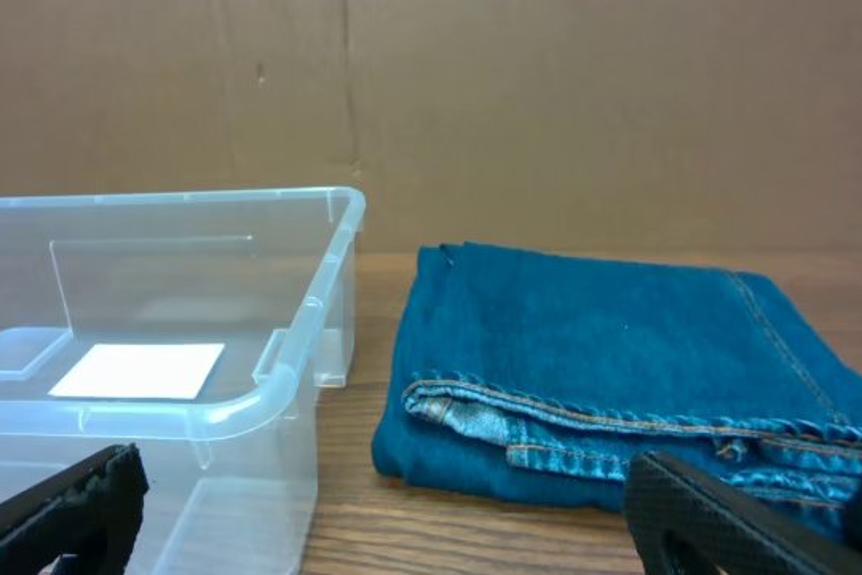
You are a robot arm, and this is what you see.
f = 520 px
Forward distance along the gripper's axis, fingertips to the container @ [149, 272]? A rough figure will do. About 35 centimetres along the axis.
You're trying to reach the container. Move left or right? The container? left.
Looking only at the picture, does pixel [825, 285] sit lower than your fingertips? No.
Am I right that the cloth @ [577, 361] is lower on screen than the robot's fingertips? No.
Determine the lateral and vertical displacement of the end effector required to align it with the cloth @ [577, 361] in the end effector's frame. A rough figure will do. The in-plane displacement from the gripper axis to the cloth @ [577, 361] amounts to 13 centimetres right and 12 centimetres down.
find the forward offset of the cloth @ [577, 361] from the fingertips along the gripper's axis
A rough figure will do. That'd be 22 centimetres.
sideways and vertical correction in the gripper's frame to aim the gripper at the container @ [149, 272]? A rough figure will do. It's 21 centimetres left and 11 centimetres down in the gripper's frame.
